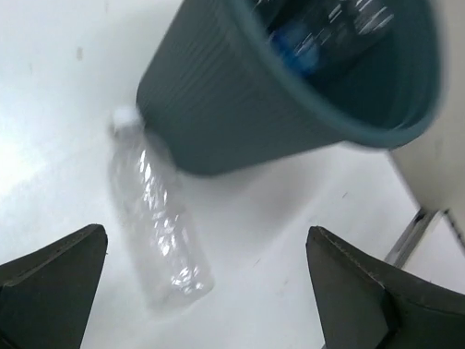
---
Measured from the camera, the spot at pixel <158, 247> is 39.6 cm away.
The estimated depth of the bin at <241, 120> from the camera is 27.4 cm.
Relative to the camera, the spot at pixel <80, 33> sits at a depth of 40.4 cm.
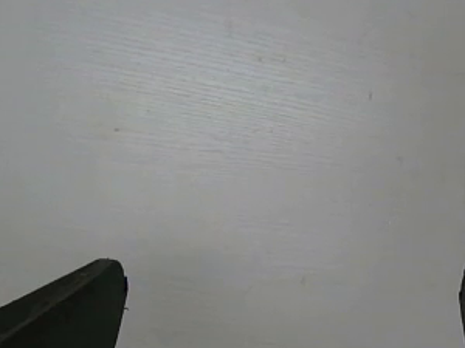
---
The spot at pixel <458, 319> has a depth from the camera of 45.6 cm.
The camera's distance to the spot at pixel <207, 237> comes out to 44.1 cm.
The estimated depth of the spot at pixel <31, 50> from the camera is 44.2 cm.
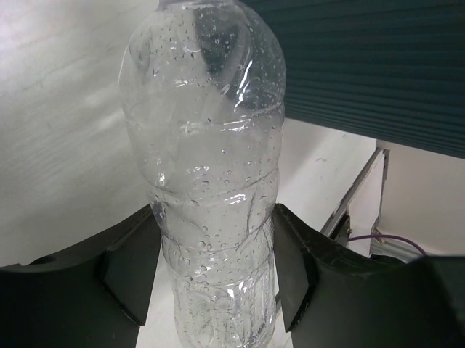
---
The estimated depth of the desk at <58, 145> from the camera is 15.3 cm.
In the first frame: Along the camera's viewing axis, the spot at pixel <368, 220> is 60.0 cm out.
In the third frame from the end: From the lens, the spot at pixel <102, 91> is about 40.2 cm away.
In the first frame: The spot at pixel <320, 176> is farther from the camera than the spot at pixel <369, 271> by 46.7 cm.
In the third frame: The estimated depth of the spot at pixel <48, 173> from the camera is 15.2 cm.
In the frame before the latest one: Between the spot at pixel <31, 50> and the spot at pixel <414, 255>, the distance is 31.5 cm.
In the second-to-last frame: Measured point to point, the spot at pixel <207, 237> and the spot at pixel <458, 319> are 20.7 cm apart.
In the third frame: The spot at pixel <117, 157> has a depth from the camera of 18.0 cm.
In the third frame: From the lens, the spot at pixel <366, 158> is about 57.5 cm away.
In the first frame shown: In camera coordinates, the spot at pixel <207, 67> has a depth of 26.6 cm.
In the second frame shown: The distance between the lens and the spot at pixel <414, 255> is 45.7 cm.
